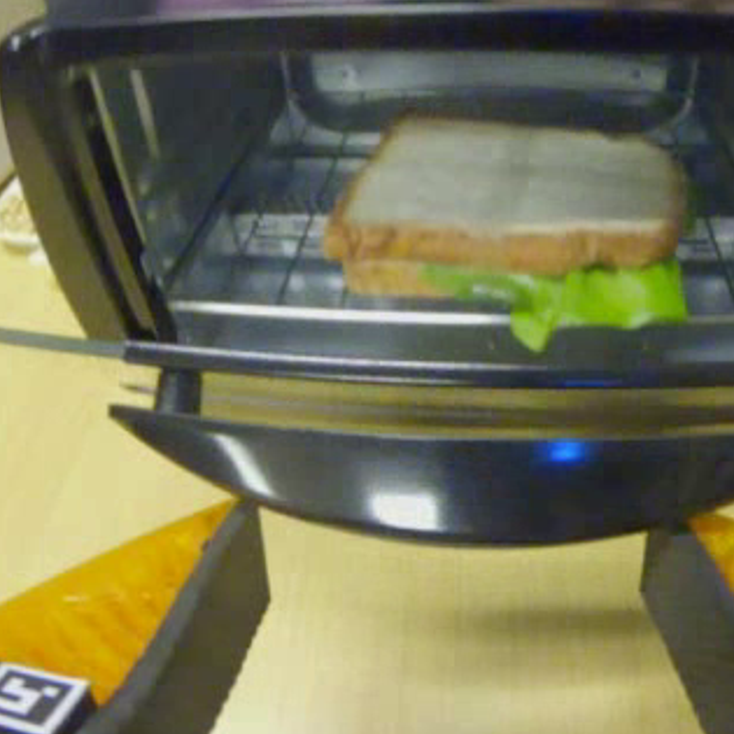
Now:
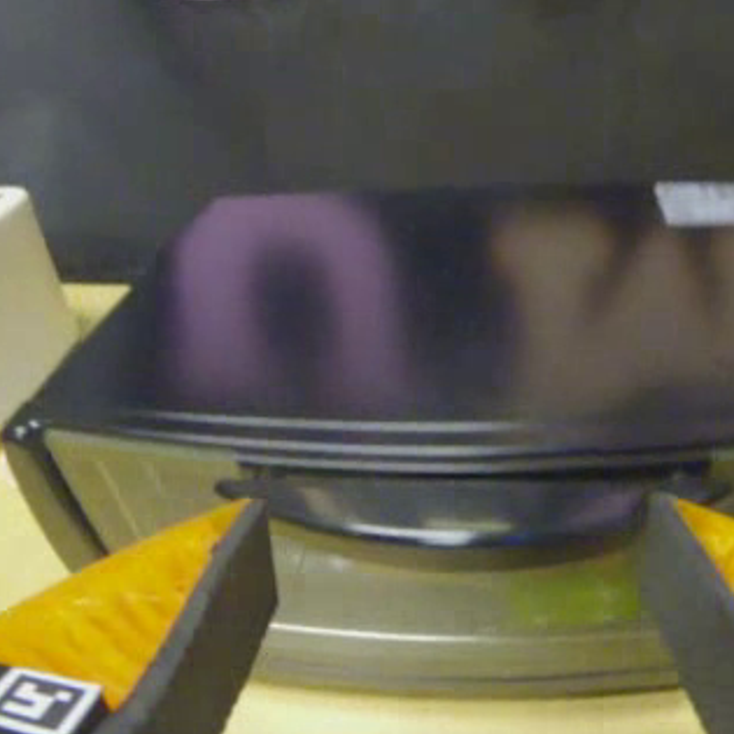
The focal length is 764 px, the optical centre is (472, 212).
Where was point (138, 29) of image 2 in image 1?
out of view
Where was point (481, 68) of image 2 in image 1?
out of view
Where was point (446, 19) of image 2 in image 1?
out of view
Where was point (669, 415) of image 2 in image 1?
[681, 1]
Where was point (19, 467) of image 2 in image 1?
[5, 93]
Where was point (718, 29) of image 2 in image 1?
out of view
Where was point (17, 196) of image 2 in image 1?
out of view
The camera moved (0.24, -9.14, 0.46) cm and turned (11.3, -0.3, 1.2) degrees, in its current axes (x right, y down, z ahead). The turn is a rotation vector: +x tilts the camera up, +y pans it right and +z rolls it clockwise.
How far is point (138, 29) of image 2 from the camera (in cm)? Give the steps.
Same point in image 1: out of view, so can't triangulate
Depth by eye: about 63.7 cm
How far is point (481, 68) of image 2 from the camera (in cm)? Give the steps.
Same point in image 1: out of view, so can't triangulate
Depth by eye: about 64.8 cm
